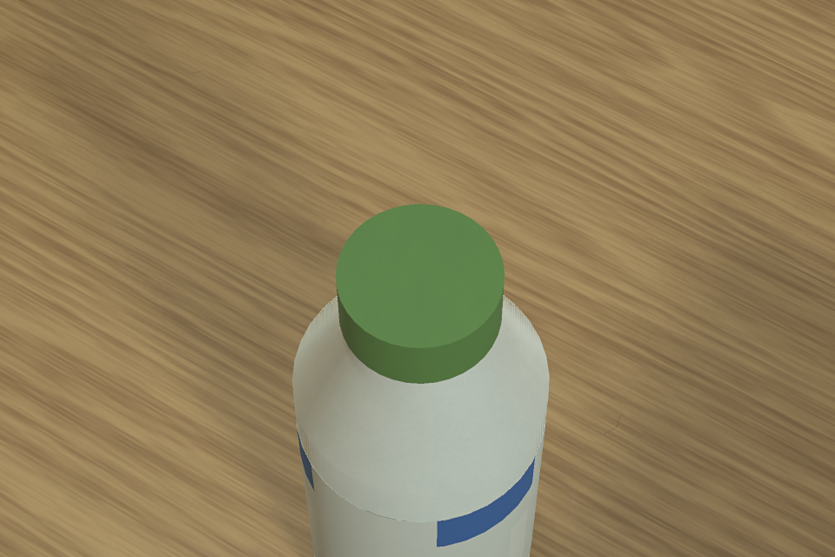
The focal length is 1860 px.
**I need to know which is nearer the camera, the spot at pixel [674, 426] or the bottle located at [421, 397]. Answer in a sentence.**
Of the spot at pixel [674, 426] and the bottle located at [421, 397], the one in front from the camera's view is the bottle located at [421, 397].

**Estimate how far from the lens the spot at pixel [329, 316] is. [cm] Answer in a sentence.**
The estimated depth of the spot at pixel [329, 316] from the camera is 35.4 centimeters.

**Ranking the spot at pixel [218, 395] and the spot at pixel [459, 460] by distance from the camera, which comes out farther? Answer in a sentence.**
For the spot at pixel [218, 395] versus the spot at pixel [459, 460], the deeper object is the spot at pixel [218, 395].

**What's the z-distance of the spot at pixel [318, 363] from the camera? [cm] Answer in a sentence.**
Seen from the camera, the spot at pixel [318, 363] lies at a depth of 35.2 centimeters.

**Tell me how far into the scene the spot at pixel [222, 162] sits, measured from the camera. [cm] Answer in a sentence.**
The spot at pixel [222, 162] has a depth from the camera of 49.6 centimeters.

